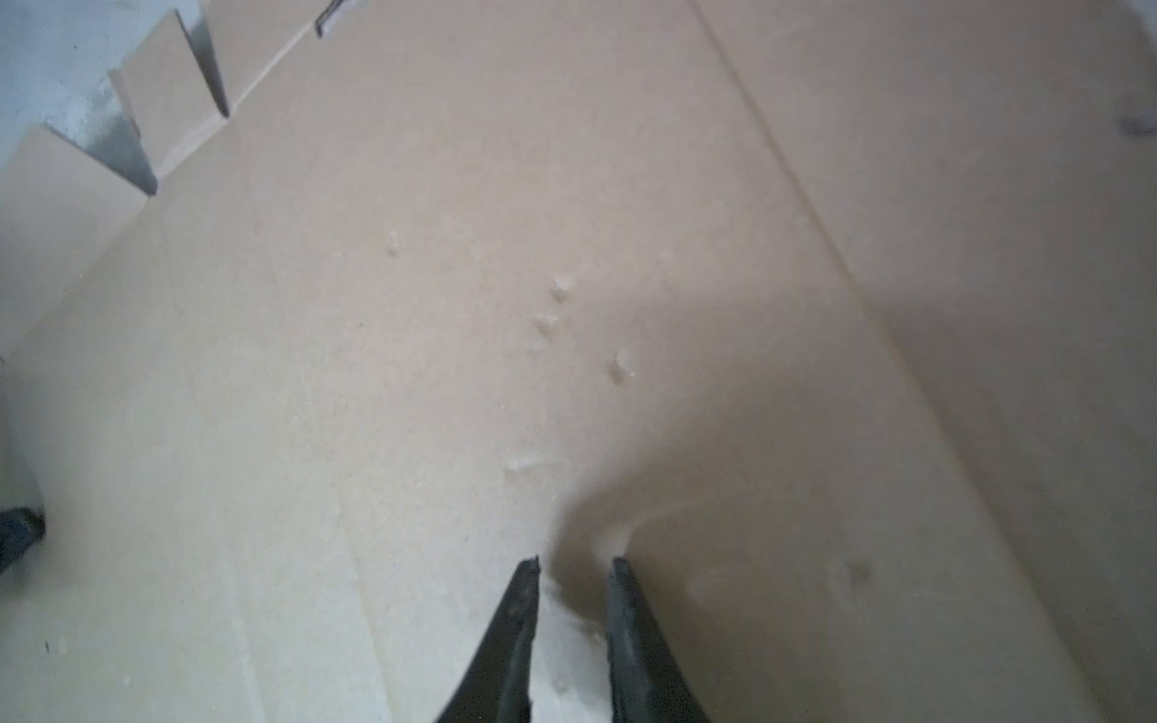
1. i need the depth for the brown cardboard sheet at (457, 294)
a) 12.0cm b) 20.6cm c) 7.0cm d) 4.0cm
a) 12.0cm
